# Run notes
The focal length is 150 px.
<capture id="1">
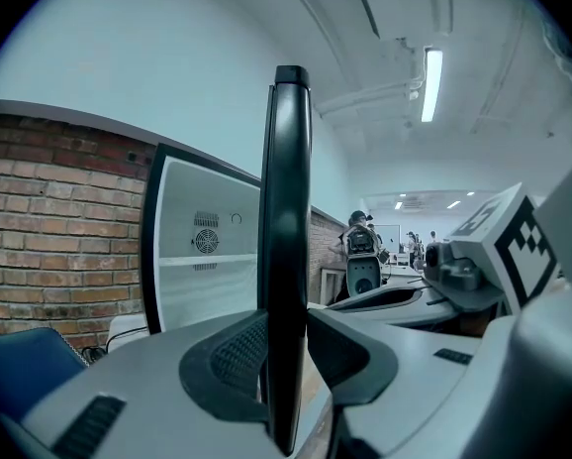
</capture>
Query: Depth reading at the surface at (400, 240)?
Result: 362 cm
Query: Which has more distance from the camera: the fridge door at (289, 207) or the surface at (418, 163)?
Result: the surface at (418, 163)
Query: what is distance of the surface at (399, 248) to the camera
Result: 354 cm
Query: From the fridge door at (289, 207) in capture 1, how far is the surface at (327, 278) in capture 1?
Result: 210 cm
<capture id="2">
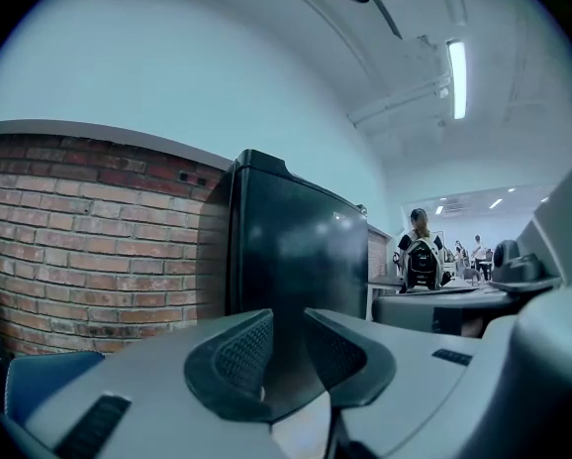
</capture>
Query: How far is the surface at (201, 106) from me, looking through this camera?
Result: 45 cm
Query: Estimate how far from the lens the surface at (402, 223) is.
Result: 245 cm
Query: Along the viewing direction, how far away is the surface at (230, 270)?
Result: 19 cm
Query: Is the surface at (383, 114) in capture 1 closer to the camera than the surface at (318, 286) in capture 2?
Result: nope
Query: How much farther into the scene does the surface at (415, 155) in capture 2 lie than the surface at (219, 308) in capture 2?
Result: 201 cm
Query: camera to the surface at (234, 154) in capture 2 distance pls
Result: 54 cm
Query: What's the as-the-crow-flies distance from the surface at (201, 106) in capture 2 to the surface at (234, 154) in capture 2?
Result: 25 cm
